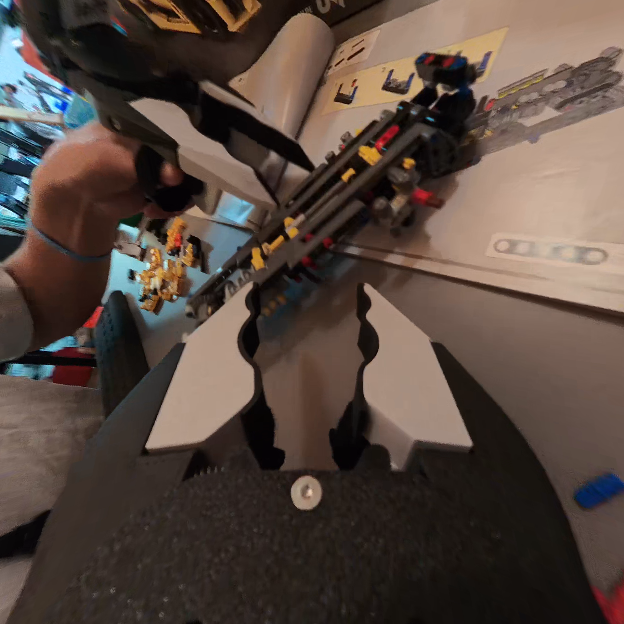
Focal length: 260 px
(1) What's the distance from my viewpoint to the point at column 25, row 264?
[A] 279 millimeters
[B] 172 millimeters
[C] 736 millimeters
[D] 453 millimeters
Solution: [A] 279 millimeters
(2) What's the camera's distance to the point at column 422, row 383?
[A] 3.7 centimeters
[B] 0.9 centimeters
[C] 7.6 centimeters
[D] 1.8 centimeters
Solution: [C] 7.6 centimeters
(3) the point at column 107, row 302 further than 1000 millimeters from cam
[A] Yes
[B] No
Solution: [B] No
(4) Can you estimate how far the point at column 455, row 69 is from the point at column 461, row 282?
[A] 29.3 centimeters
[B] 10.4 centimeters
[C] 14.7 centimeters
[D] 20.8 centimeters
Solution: [B] 10.4 centimeters
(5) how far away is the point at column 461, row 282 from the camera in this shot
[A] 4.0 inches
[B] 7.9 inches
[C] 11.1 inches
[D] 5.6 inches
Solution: [D] 5.6 inches
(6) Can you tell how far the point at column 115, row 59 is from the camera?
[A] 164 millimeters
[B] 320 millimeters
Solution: [A] 164 millimeters
